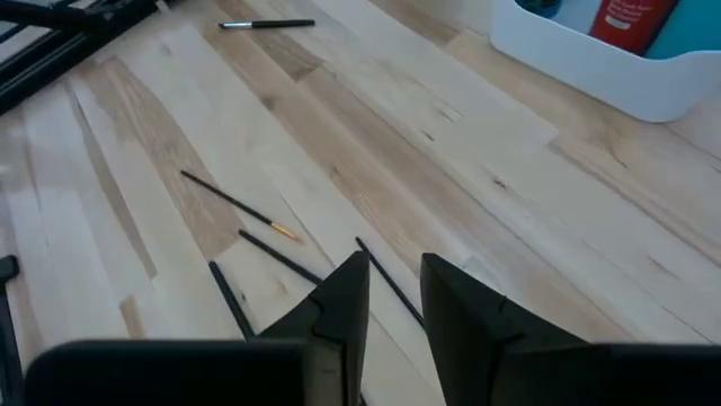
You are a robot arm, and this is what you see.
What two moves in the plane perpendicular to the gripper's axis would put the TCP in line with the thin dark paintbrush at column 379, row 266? 0.3 centimetres to the right, 9.3 centimetres down
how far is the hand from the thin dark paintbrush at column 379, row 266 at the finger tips 18.5 centimetres
